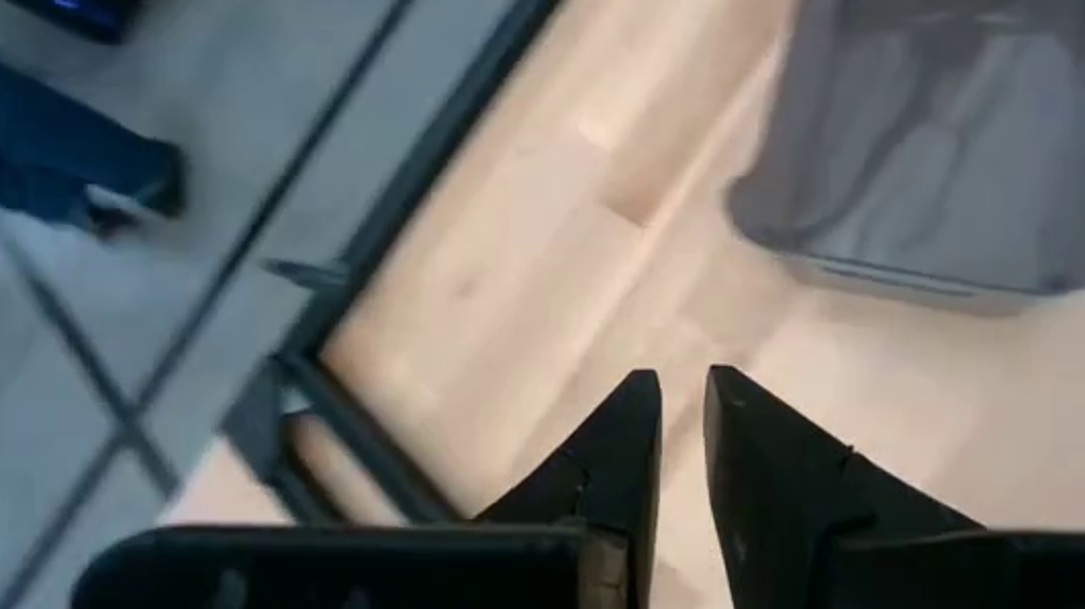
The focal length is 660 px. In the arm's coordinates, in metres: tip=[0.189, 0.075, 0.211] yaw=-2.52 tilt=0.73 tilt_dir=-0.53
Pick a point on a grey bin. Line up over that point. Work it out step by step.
Grey bin: pixel (934, 186)
Where the gripper would land: (808, 465)
Gap right in the image ≈ 0.072 m
Gap up in the image ≈ 0.130 m
Image right, in the arm's axes = (cos(yaw), sin(yaw)) = (cos(-2.52), sin(-2.52)) = (-0.813, -0.582)
Image up, in the arm's axes = (-sin(yaw), cos(yaw)) = (0.582, -0.813)
Move = gap right * image right + gap up * image up = 0.072 * (-0.813, -0.582) + 0.130 * (0.582, -0.813) = (0.017, -0.148) m
New position = tip + move = (0.189, 0.075) + (0.017, -0.148) = (0.206, -0.073) m
Length of the move = sqrt(0.017^2 + (-0.148)^2) = 0.149 m
Lined up before moving (within 0.02 m)? 0.149 >= 0.02, so no
